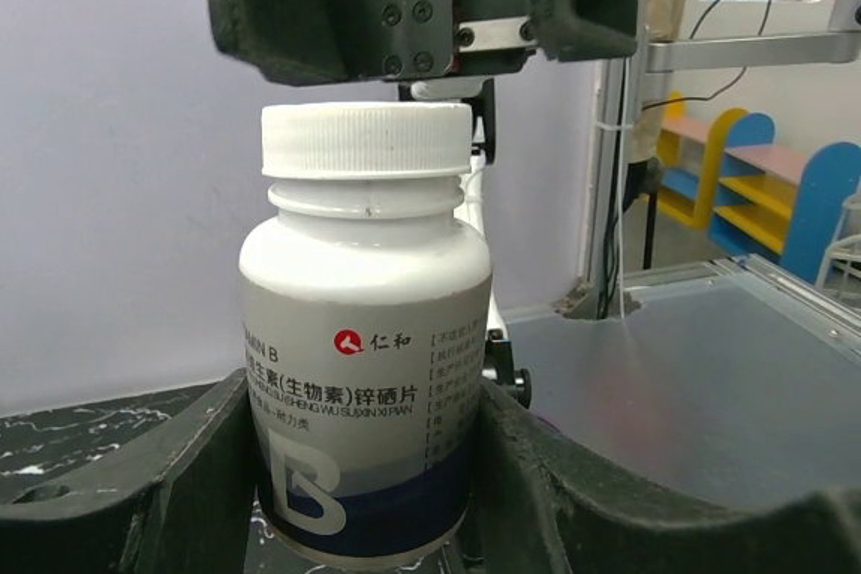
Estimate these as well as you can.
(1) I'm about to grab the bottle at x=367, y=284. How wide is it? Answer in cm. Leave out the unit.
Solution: 4.4
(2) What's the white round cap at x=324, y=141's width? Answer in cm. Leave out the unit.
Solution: 1.1
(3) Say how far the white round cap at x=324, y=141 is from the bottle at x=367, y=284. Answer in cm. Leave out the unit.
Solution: 2.3
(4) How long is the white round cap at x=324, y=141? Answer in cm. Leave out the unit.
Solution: 3.5
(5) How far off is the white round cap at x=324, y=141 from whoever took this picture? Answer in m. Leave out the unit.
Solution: 0.091
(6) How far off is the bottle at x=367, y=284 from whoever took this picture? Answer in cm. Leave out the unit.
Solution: 9.5
